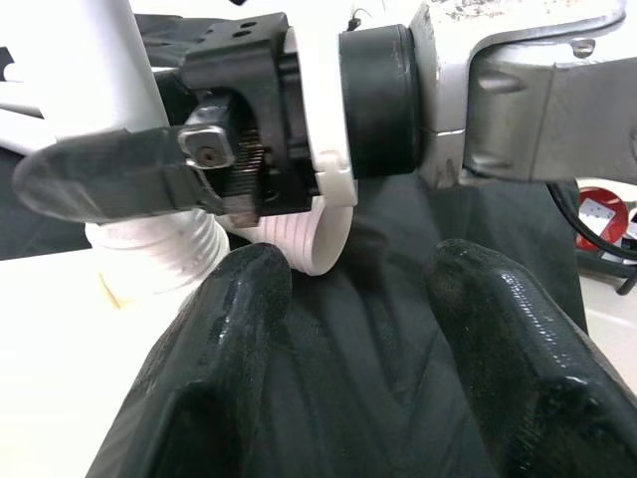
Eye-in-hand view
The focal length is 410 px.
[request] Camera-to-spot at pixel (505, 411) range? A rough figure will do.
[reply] Approx. 6 centimetres
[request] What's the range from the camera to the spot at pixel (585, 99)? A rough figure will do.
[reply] Approx. 9 centimetres
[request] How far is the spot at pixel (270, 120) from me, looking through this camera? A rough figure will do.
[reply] Approx. 10 centimetres
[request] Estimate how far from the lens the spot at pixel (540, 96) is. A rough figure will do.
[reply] Approx. 9 centimetres
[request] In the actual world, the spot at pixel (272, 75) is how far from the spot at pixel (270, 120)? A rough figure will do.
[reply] Approx. 1 centimetre
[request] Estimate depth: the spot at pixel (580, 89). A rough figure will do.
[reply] Approx. 9 centimetres
